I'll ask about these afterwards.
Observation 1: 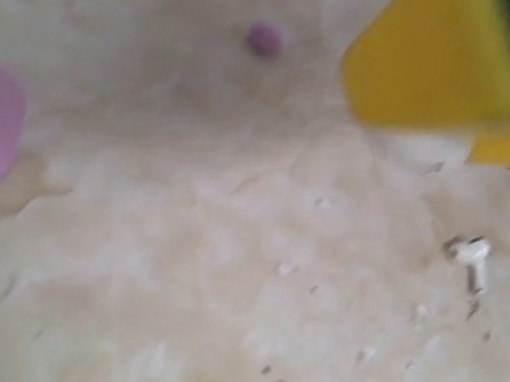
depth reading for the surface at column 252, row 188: 33.4 centimetres
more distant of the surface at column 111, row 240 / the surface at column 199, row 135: the surface at column 199, row 135
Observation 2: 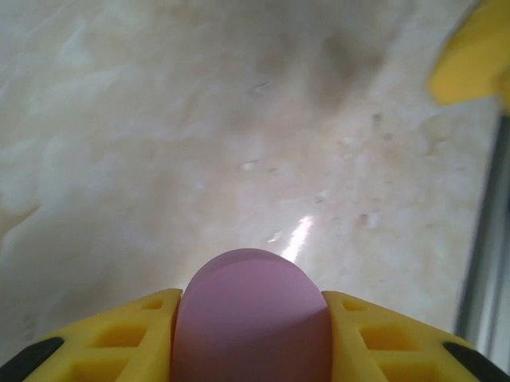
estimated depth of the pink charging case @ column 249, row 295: 7.4 centimetres
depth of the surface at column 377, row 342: 7.0 centimetres
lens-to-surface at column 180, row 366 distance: 7.0 centimetres
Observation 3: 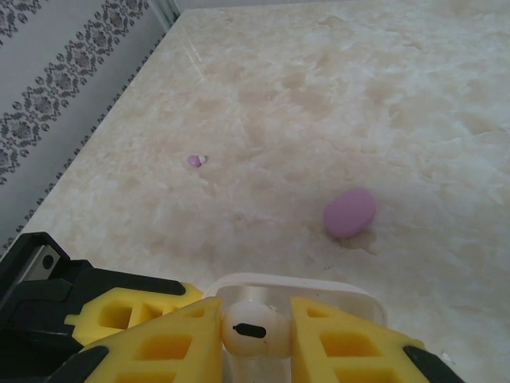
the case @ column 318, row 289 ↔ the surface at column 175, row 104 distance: 51.9 centimetres
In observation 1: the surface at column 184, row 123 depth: 33.3 centimetres
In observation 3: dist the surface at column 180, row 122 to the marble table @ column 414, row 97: 35.8 centimetres
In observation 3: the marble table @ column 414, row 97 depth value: 40.8 centimetres
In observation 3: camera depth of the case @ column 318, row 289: 10.0 centimetres
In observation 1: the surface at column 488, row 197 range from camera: 43.2 centimetres
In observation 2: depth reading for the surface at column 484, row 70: 15.4 centimetres
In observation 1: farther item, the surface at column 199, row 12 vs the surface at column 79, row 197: the surface at column 199, row 12
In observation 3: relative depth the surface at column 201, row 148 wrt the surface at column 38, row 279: 36.7 centimetres
